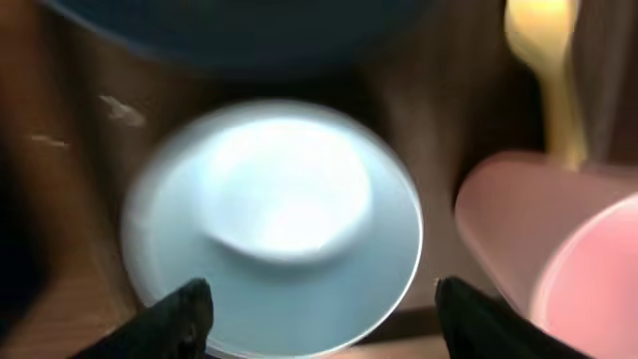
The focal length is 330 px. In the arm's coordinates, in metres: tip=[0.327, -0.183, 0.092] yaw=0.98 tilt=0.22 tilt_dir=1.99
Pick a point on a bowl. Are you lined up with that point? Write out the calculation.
Bowl: pixel (274, 219)
Going straight down, the gripper lands at: (300, 195)
Error right in the picture: about -0.015 m
Error up in the picture: about -0.015 m
Picture right, in the arm's axes = (cos(yaw), sin(yaw)) = (cos(0.98), sin(0.98)) = (0.557, 0.830)
Picture up, in the arm's axes = (-sin(yaw), cos(yaw)) = (-0.830, 0.557)
Move = error right * picture right + error up * picture up = -0.015 * (0.557, 0.830) + (-0.015) * (-0.830, 0.557) = (0.004, -0.021) m
Target = tip + move = (0.327, -0.183) + (0.004, -0.021) = (0.331, -0.204) m
Length of the move = sqrt(0.004^2 + (-0.021)^2) = 0.021 m
Lined up (within 0.02 m)? 0.021 >= 0.02, so no
